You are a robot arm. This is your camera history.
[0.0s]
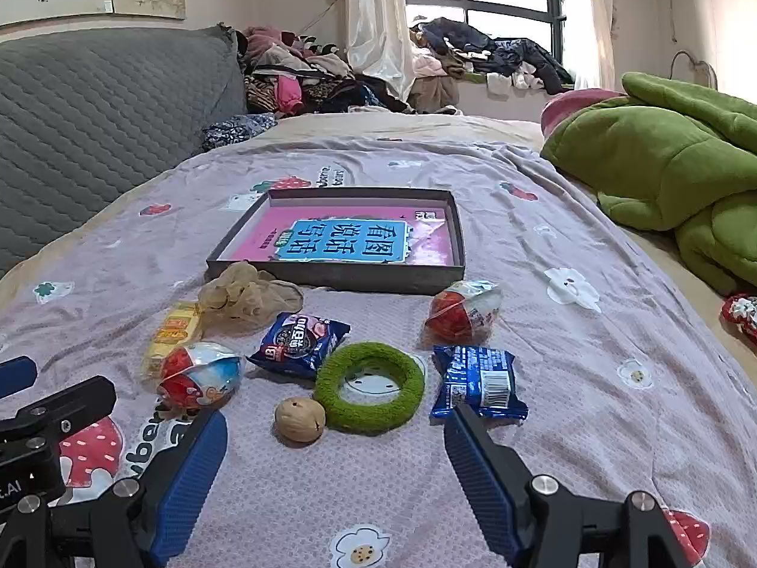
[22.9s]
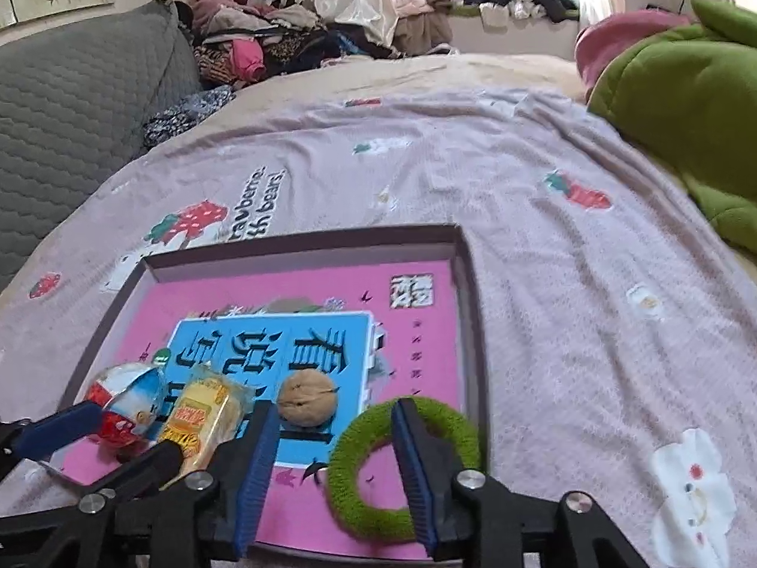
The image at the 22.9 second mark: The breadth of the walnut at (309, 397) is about 1.3 in.
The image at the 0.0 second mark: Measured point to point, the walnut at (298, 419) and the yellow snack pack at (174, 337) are 6.5 in apart.
